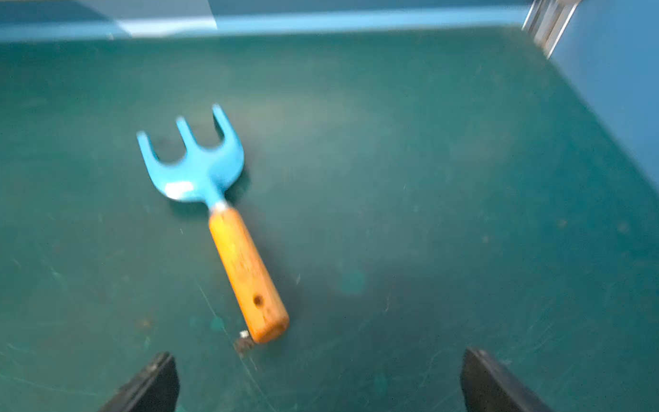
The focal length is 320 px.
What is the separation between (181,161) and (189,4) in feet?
0.80

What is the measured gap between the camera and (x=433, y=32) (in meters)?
0.39

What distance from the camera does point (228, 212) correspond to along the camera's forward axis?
20.8 cm

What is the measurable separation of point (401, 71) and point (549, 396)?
28.4 centimetres

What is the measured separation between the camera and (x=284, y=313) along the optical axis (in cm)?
17.9

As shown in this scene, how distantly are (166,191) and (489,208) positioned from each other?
0.23 meters

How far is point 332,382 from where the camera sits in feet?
0.57

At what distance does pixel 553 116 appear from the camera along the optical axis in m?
0.31

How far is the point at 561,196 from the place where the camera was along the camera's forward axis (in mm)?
251

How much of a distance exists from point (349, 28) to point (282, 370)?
367 millimetres

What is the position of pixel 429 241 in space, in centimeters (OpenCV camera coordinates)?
(6.7, 2.2, 22.5)

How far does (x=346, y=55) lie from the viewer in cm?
36.2

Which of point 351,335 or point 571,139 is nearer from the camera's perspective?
point 351,335

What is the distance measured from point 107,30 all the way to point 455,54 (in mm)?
430

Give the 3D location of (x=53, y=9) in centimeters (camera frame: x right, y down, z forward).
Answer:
(-34.6, -22.9, 37.0)

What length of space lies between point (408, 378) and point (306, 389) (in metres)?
0.05

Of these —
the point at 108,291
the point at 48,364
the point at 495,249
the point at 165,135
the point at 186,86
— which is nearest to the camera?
the point at 48,364

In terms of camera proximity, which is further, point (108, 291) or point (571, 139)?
point (571, 139)

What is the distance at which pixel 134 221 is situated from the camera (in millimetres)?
226

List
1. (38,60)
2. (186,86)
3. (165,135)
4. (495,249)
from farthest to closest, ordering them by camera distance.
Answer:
(38,60) > (186,86) > (165,135) > (495,249)

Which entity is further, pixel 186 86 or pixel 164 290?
pixel 186 86

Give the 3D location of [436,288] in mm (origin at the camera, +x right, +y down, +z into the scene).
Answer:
(66, 47, 206)

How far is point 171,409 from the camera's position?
0.10 meters
